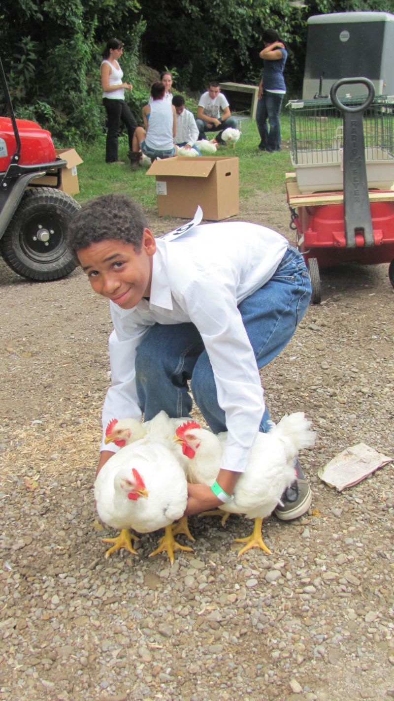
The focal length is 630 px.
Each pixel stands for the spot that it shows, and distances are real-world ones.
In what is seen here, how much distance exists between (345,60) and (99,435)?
1418 cm

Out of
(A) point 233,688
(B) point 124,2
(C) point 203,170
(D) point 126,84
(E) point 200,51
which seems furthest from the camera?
(E) point 200,51

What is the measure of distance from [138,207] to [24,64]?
929 centimetres

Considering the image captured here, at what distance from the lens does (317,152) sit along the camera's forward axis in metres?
4.17

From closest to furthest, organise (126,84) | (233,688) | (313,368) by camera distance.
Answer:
1. (233,688)
2. (313,368)
3. (126,84)

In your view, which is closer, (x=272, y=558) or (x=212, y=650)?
(x=212, y=650)

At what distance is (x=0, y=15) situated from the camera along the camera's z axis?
31.8ft

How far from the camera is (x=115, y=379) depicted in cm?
218

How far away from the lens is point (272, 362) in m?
3.32

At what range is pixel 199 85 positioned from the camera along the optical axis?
15.7m

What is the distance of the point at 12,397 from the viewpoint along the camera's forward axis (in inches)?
121

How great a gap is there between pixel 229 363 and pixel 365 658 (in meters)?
0.84

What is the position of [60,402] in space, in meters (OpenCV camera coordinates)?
(-0.64, 0.25, 2.99)

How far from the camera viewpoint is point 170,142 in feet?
27.8

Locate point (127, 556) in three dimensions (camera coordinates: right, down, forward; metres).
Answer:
(-0.22, 0.65, 2.01)

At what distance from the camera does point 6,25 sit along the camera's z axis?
995 centimetres

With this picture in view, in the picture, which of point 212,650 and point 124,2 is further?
point 124,2

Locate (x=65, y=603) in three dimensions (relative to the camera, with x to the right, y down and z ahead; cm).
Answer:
(-38, 74, 184)

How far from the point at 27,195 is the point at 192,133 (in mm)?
5243

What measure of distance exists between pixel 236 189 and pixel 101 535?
4700 millimetres

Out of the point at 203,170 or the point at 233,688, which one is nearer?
the point at 233,688

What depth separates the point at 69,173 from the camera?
19.8ft

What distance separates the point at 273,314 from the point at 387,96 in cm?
236
